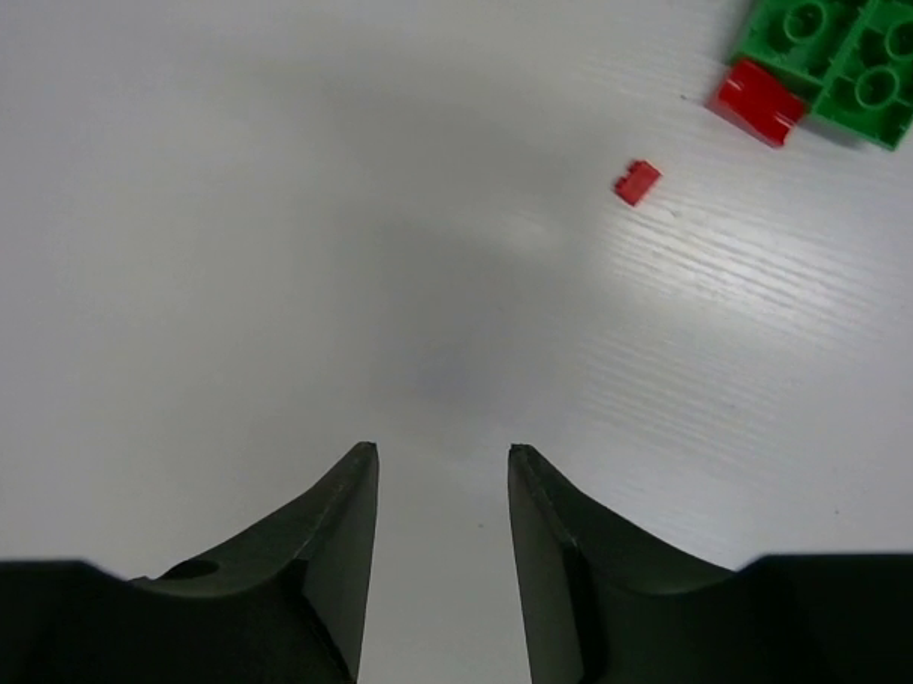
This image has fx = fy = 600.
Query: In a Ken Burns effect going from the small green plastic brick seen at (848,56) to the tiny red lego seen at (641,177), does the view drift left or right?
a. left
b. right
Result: a. left
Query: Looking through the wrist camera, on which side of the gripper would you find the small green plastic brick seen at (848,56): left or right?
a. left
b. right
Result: b. right
